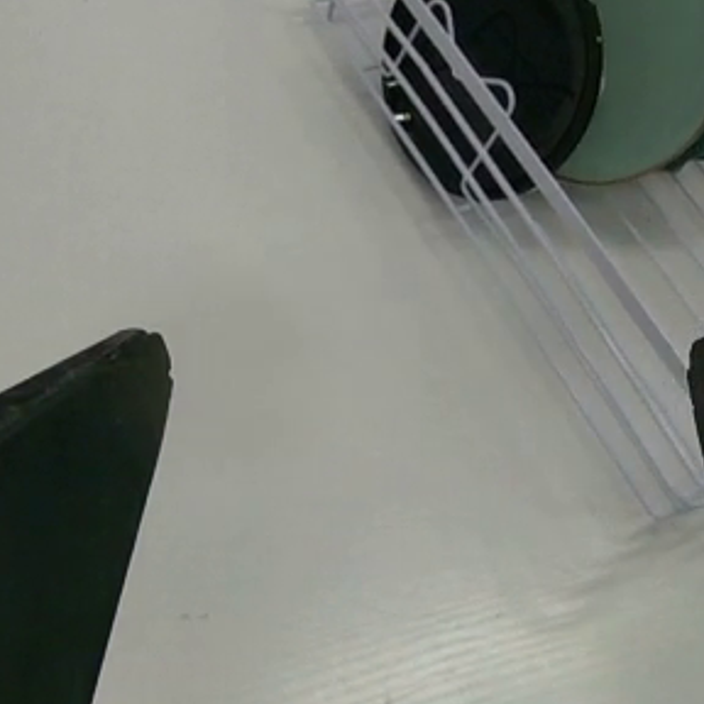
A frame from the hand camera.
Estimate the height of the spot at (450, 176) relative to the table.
About 0.016m
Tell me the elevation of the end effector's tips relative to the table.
About 0.282m
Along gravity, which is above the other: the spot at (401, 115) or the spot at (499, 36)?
The spot at (499, 36)
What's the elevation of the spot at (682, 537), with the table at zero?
About 0.000m
